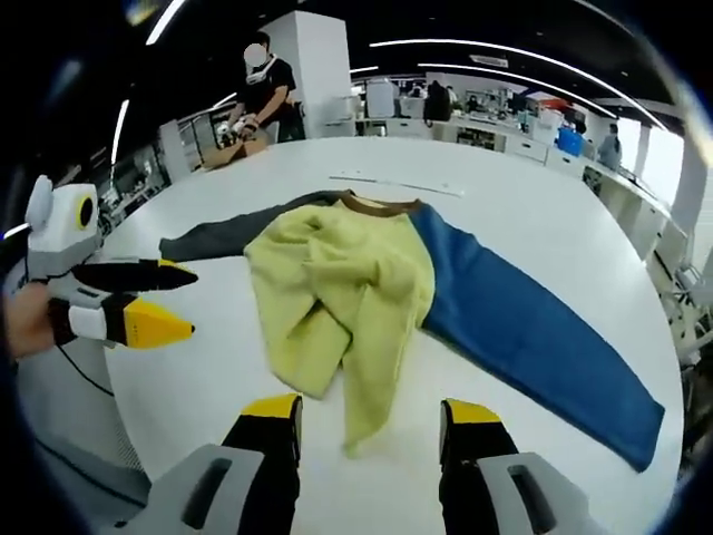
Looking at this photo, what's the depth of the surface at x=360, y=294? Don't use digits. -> Nineteen centimetres.
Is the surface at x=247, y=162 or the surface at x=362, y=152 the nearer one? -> The surface at x=362, y=152.
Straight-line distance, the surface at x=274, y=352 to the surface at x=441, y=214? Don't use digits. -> Twenty-nine centimetres.
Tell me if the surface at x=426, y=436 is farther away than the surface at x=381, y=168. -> Nope.
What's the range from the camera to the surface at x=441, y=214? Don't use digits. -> Thirty-three centimetres.
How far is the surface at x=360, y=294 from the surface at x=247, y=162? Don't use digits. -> One hundred four centimetres.
